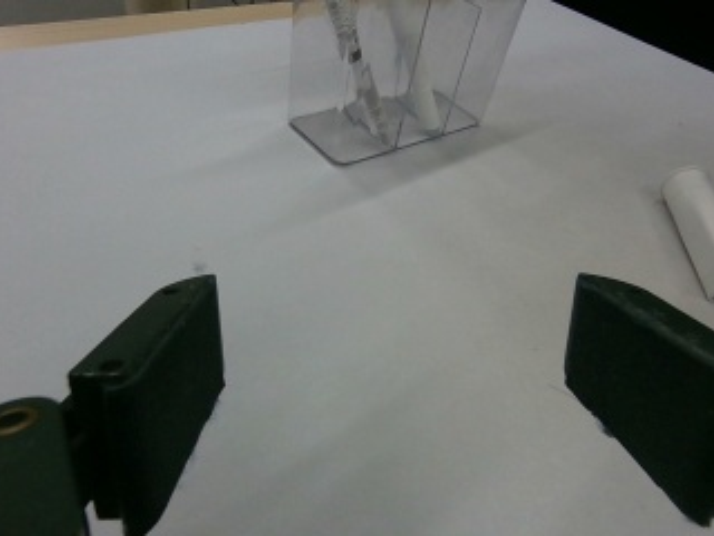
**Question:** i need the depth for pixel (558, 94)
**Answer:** Roughly 39.8 centimetres.

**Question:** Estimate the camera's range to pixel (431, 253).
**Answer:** Close to 24.1 centimetres.

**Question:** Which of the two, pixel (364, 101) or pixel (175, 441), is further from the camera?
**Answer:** The farther one is pixel (364, 101).

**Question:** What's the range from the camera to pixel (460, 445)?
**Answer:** About 17.2 centimetres from the camera.

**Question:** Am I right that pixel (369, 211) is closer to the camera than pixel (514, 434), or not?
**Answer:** No

